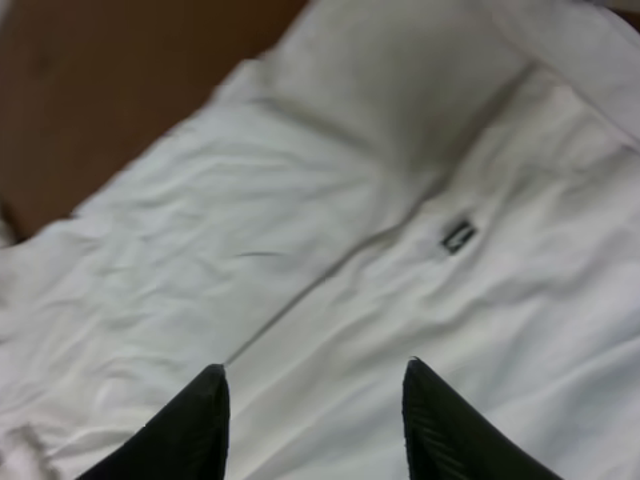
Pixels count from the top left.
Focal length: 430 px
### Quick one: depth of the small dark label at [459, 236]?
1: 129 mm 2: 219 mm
2

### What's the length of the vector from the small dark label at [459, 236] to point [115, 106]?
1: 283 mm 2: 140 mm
1

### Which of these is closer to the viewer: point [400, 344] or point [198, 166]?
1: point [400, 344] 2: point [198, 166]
1

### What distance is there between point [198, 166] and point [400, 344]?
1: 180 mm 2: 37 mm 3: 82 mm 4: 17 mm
1

